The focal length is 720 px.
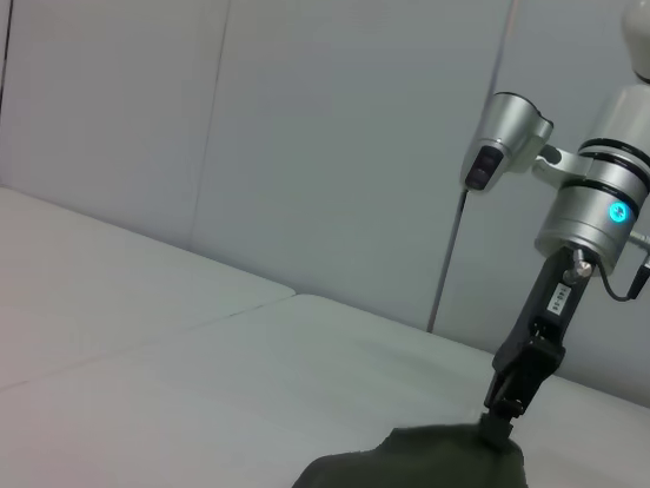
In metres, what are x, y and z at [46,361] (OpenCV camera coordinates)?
(-0.221, 0.093, 0.573)

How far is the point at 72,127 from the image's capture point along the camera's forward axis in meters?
1.04

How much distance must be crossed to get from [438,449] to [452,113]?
422 mm

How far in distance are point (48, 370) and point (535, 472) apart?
386 mm

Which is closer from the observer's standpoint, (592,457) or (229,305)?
(592,457)

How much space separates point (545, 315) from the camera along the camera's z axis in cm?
49.1

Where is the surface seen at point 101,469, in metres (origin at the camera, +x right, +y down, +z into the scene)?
(-0.137, 0.139, 0.444)

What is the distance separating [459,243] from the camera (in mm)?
824

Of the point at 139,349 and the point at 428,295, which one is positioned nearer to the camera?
the point at 139,349

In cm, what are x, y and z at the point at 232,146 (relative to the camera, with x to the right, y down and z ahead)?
(-12.0, -12.7, 93.6)

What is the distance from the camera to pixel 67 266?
0.81m

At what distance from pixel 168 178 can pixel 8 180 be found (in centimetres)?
29.7

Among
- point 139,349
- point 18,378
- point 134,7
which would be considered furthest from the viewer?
point 134,7

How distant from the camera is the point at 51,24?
1.03 metres

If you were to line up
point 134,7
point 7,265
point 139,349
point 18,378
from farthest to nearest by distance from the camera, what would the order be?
point 134,7 → point 7,265 → point 139,349 → point 18,378

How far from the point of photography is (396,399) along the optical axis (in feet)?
2.12

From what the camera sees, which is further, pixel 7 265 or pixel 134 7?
pixel 134 7

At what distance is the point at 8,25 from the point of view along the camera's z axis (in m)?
1.06

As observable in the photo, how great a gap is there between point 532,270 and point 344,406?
304 millimetres

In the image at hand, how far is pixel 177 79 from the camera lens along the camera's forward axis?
955 mm

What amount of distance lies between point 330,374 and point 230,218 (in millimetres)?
351

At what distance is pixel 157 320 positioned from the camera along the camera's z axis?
712 mm

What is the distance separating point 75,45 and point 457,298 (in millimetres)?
635
